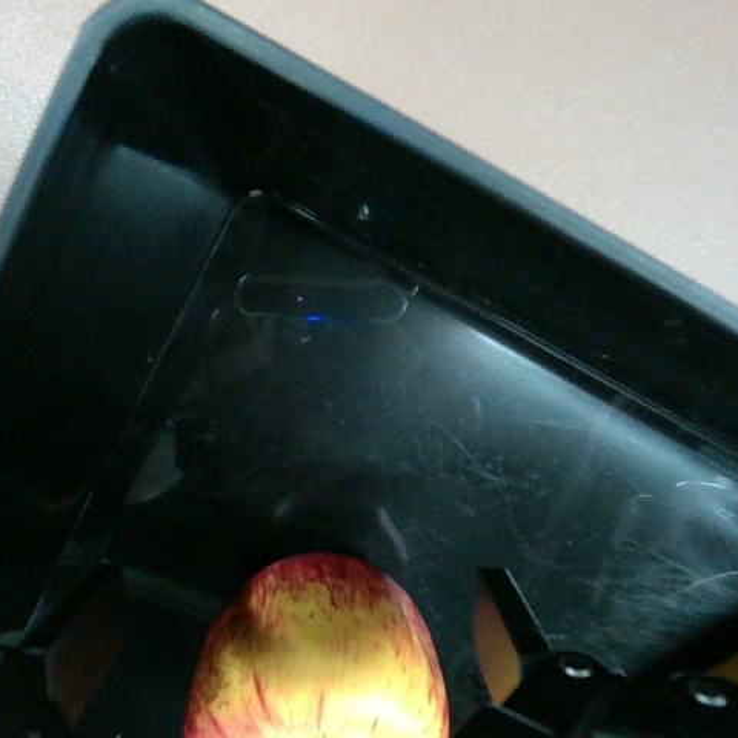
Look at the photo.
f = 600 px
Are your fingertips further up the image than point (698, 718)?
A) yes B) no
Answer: A
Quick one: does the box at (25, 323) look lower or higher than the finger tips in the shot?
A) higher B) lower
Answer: A
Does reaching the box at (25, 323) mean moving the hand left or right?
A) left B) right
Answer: A
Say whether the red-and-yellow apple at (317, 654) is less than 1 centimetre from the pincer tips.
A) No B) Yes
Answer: A
